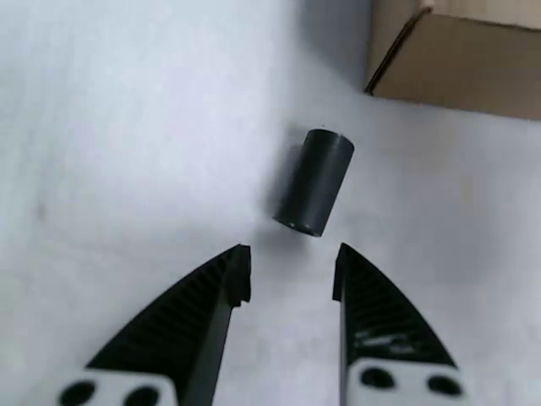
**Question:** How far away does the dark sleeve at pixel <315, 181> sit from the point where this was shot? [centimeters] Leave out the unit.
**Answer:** 14.8

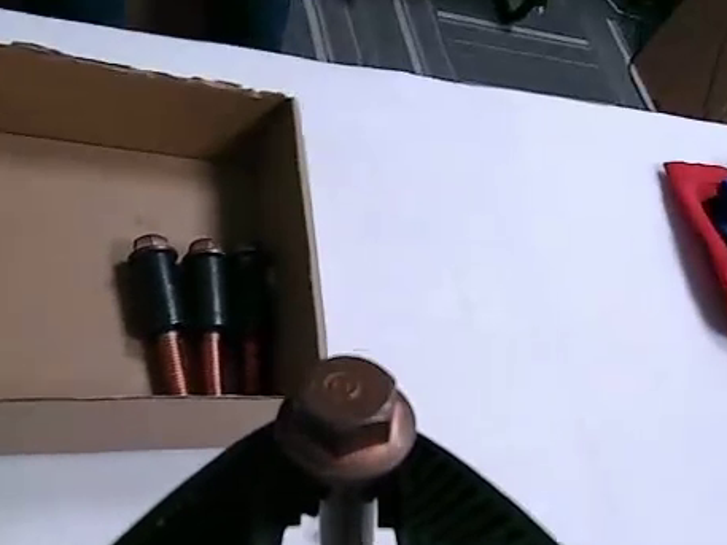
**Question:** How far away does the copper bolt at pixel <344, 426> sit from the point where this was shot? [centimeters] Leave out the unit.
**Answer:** 11.0

